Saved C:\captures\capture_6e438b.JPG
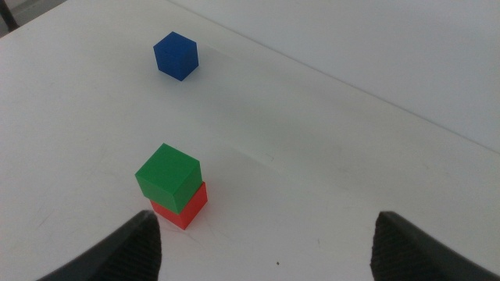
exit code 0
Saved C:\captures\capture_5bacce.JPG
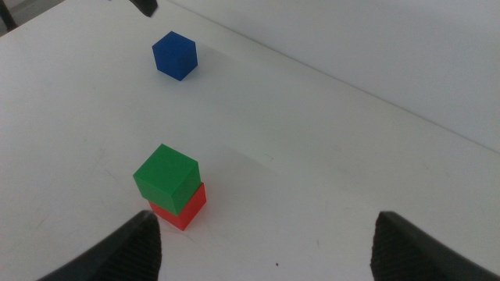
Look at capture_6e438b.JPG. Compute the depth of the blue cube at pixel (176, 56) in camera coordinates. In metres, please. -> 0.568 m
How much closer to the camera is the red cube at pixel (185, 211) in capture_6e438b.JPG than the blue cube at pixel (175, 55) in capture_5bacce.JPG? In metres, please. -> 0.142 m
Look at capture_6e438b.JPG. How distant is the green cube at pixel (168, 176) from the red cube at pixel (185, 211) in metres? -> 0.063 m
